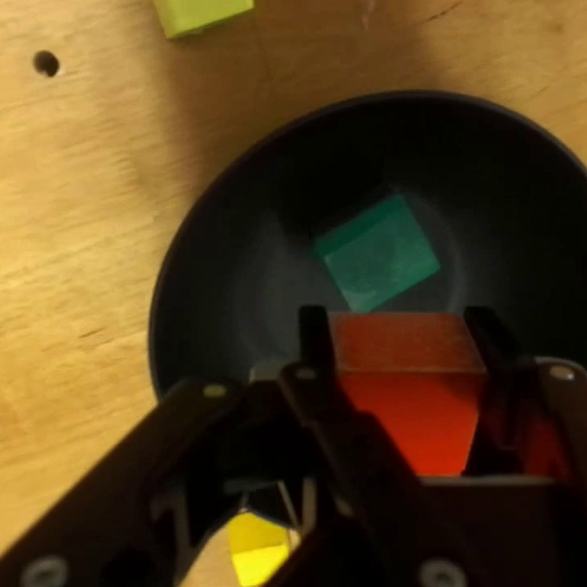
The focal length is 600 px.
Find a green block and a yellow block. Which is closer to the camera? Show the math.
Green block: pixel (377, 255), depth ≈ 22.9 cm
Yellow block: pixel (260, 547), depth ≈ 29.9 cm
Comparison: 22.9 < 29.9
Closer to the camera: green block
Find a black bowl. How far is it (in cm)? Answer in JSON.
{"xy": [500, 190], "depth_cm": 23.4}
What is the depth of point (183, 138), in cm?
24.1
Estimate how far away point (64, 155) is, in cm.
23.9
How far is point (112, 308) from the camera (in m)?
0.265
